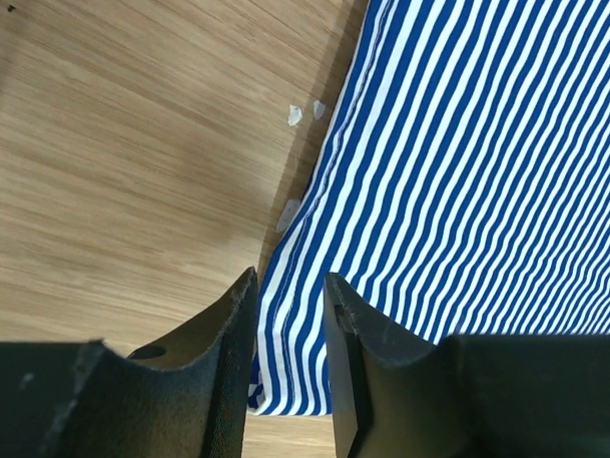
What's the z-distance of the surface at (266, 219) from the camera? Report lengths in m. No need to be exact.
0.17 meters
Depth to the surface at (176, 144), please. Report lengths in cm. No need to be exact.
14 centimeters
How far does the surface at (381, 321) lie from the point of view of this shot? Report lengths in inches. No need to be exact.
4 inches
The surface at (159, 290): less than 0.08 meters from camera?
No
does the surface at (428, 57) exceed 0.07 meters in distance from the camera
Yes
